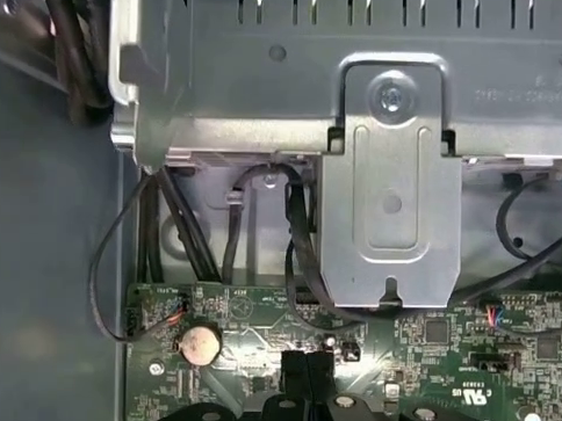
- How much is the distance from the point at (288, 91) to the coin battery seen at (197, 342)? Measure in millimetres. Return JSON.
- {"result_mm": 142}
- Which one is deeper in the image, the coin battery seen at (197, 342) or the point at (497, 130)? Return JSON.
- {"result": "coin battery seen at (197, 342)"}
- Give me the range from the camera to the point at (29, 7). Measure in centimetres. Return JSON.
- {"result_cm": 14.0}
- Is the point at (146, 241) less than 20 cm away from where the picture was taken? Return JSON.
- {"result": false}
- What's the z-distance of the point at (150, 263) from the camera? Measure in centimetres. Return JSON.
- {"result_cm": 25.6}
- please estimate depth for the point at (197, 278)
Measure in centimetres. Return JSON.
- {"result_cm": 25.3}
